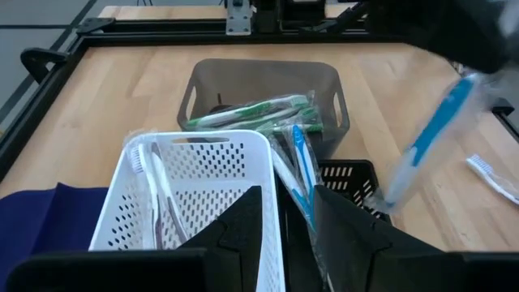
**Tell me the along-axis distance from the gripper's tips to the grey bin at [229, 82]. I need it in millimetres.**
307 millimetres

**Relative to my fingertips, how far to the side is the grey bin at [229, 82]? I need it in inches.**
left by 2 inches

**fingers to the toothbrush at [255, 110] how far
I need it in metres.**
0.26 metres

